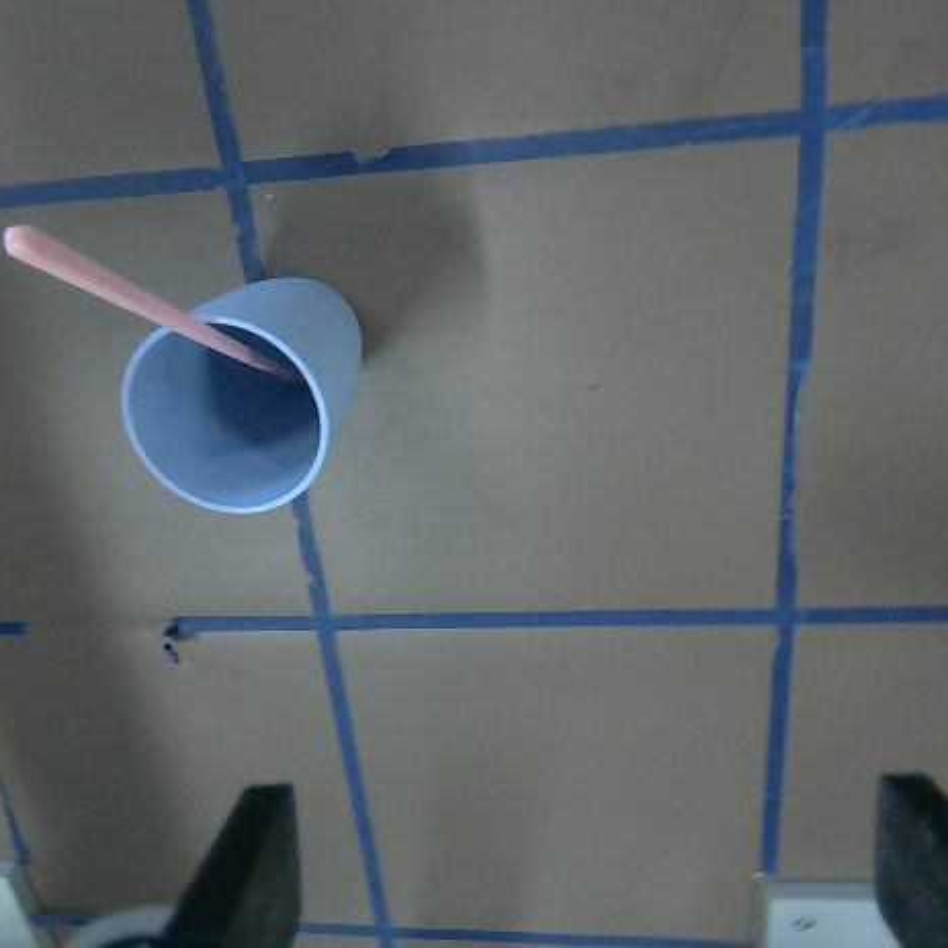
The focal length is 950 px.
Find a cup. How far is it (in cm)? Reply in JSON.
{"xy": [234, 437], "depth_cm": 40.4}
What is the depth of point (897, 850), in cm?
13.8
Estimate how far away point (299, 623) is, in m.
0.519
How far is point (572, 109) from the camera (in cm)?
38.7
